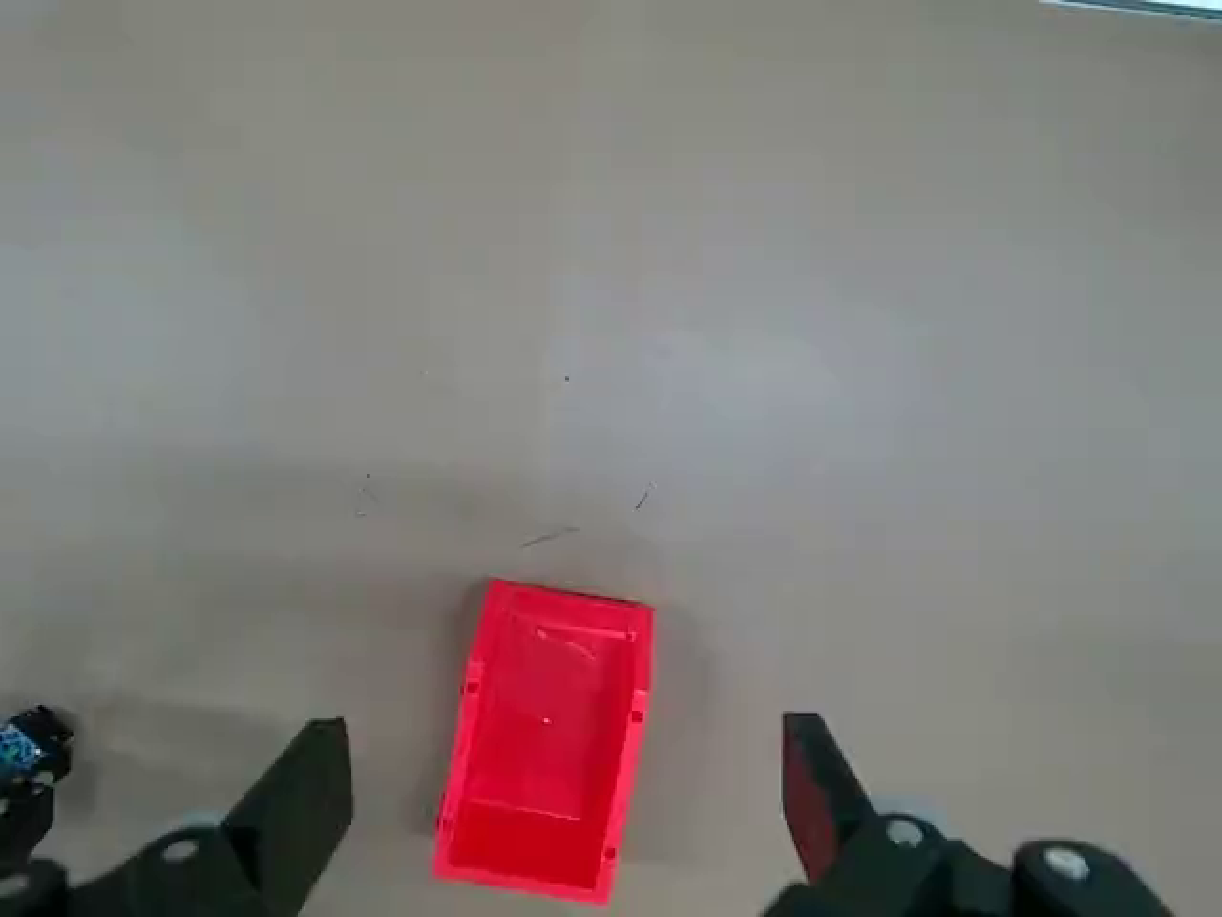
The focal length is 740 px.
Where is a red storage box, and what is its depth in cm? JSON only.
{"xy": [554, 707], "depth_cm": 52.0}
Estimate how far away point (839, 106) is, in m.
0.500
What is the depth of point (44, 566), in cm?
51.5
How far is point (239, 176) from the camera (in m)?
0.499
